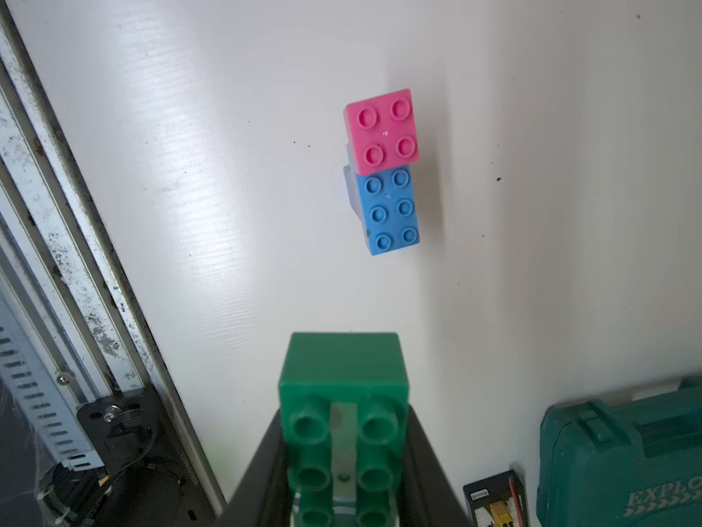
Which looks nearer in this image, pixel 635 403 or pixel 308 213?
pixel 308 213

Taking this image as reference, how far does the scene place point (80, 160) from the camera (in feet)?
0.681

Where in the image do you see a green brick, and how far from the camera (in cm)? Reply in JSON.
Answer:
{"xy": [344, 411], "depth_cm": 7.5}

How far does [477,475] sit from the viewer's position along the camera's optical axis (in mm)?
379

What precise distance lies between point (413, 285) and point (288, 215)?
131 mm

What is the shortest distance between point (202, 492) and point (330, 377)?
0.372 metres

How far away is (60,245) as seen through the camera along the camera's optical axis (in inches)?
8.74

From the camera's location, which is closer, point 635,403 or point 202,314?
point 202,314

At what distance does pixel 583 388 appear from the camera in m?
0.360

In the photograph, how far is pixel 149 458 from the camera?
27.7 cm

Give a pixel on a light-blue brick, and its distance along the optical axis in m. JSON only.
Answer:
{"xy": [392, 212], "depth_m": 0.181}

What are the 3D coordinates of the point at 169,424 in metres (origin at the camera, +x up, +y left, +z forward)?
(-0.154, 0.187, 0.295)

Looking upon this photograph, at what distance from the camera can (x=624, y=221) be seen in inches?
11.83

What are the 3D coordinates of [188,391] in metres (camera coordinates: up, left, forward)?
(-0.116, 0.159, 0.281)

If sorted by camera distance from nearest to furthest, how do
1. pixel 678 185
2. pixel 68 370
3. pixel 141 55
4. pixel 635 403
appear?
pixel 141 55
pixel 68 370
pixel 678 185
pixel 635 403

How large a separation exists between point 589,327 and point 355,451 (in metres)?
0.362

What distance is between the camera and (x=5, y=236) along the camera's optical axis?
21.1cm

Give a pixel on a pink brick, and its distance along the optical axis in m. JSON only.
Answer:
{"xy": [383, 129], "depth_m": 0.158}

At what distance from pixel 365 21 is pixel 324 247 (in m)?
0.160

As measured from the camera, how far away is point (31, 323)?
0.770 feet
